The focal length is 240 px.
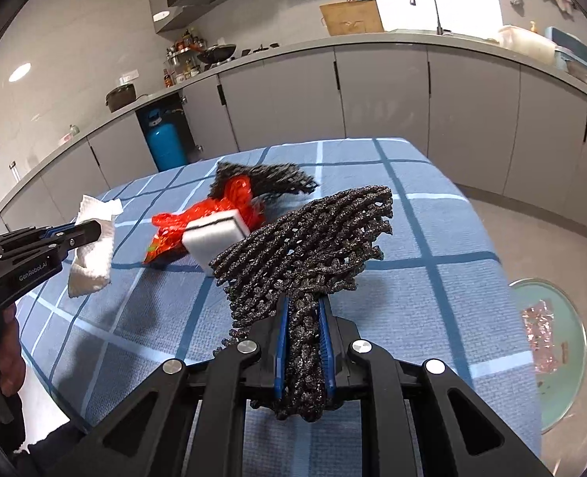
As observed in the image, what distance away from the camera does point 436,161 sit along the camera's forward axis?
3.194ft

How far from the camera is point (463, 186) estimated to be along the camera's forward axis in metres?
0.960

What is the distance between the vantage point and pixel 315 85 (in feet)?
3.426

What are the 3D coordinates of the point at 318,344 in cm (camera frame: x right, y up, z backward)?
(1.0, -4.5, -9.5)

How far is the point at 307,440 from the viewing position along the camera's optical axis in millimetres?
108

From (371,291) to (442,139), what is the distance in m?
1.054

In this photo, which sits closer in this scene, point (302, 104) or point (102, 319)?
point (102, 319)

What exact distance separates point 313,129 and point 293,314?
4.247 ft

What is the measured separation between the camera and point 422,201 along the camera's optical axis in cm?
25.6

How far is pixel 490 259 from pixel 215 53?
1.957 m

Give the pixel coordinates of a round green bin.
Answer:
(567, 356)

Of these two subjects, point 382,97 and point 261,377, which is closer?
point 261,377

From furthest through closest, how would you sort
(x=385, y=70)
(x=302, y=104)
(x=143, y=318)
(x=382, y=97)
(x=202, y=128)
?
(x=202, y=128)
(x=302, y=104)
(x=382, y=97)
(x=385, y=70)
(x=143, y=318)

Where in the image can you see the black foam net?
(311, 235)

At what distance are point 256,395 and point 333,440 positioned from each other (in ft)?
0.292

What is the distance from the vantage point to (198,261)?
0.217m

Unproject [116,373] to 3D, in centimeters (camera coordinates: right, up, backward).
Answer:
(-16.8, -12.4, -15.5)

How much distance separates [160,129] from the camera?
1.574m

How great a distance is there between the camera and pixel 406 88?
823 millimetres
